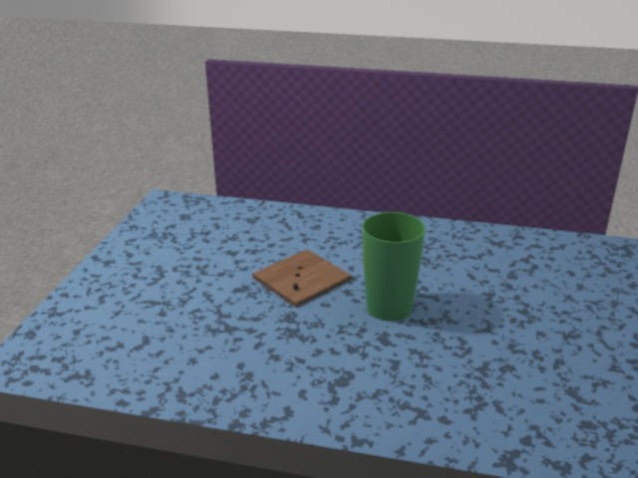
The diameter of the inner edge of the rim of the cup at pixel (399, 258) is 7 cm.
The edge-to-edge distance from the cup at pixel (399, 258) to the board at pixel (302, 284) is 5 cm.
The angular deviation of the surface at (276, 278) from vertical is 90°.
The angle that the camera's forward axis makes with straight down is 60°.
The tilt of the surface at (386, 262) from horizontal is 87°.
